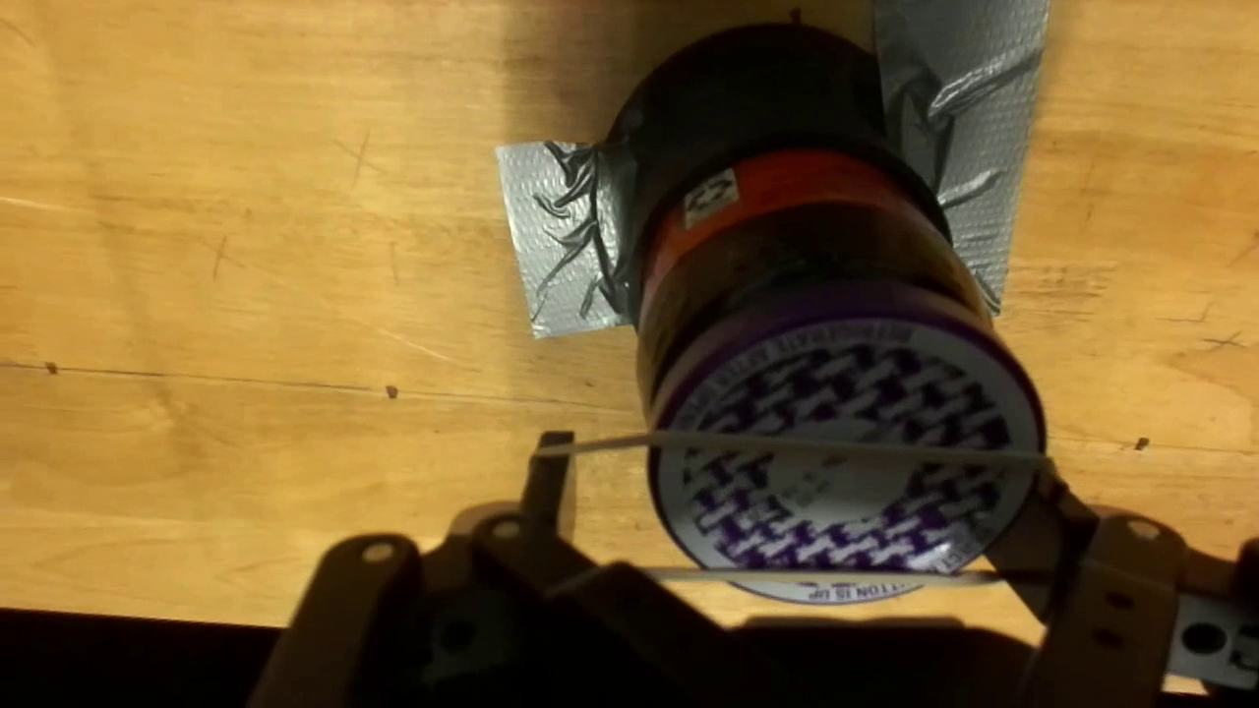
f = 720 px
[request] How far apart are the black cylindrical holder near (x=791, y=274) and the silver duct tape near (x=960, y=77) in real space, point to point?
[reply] ~13.2cm
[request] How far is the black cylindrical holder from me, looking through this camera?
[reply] ~12.4cm
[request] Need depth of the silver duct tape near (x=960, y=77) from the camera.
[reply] ~21.3cm
